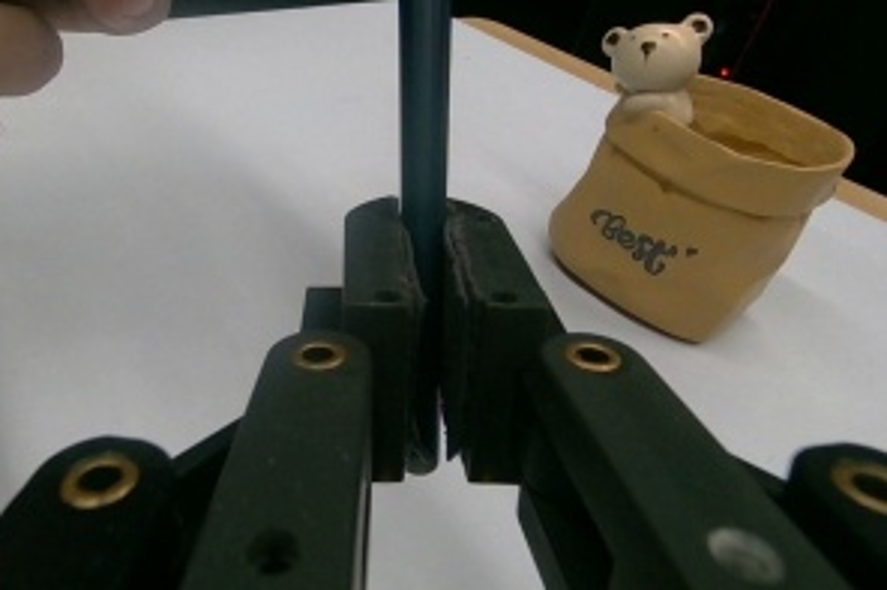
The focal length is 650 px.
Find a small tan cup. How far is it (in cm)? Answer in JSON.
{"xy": [678, 223], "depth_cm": 22.2}
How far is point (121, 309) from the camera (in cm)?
21.7
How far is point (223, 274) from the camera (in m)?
0.240
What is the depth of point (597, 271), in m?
0.251
